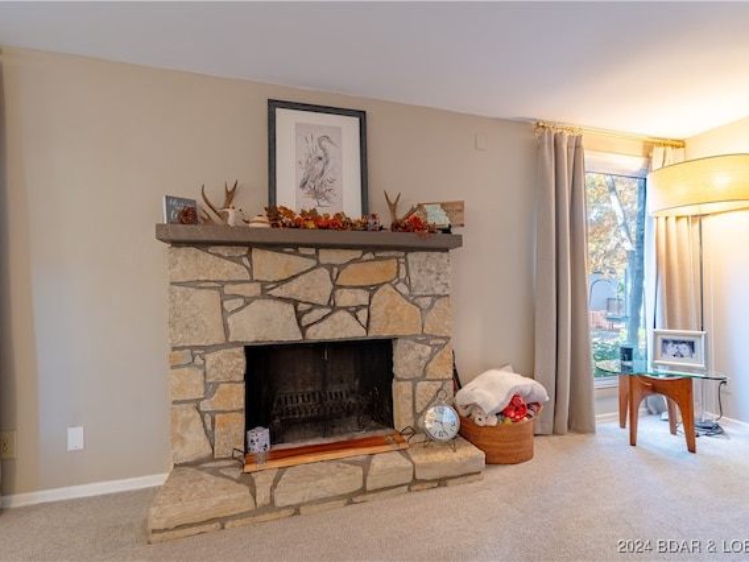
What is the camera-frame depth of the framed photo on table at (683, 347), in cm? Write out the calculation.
Opposite edges: (652, 349), (706, 349)
Real size across the line of sight ≈ 36.8 cm
Apparent size = 706 - 652 = 54 px
Focal length ≈ 380 px
Distance from the camera = focal length × real size / apparent size = 380 × 36.8 / 54 = 259.0 cm
